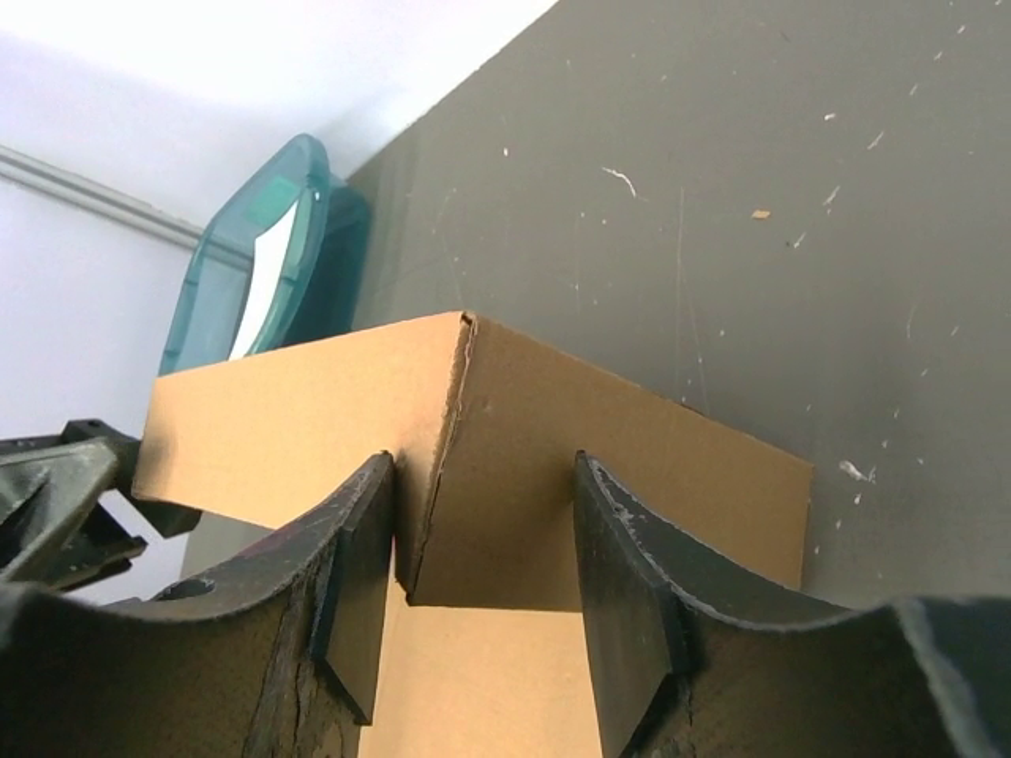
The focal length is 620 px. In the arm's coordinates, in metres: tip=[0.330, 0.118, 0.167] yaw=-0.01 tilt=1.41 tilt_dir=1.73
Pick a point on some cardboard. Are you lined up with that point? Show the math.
Cardboard: at (482, 411)
Where the gripper would land if lowered vertically: (489, 468)
Error right in the picture ≈ 0.013 m
Error up in the picture ≈ 0.006 m
Picture right, in the arm's axes = (cos(yaw), sin(yaw)) = (cos(-0.01), sin(-0.01)) = (1.000, -0.010)
Picture up, in the arm's axes = (-sin(yaw), cos(yaw)) = (0.010, 1.000)
Move = error right × picture right + error up × picture up = 0.013 × (1.000, -0.010) + 0.006 × (0.010, 1.000) = (0.013, 0.006) m
Goal = tip + move = (0.330, 0.118) + (0.013, 0.006) = (0.343, 0.124) m
Length of the move = √(0.013² + 0.006²) = 0.014 m
Lined up (within 0.02 m)? 0.014 < 0.02, so yes
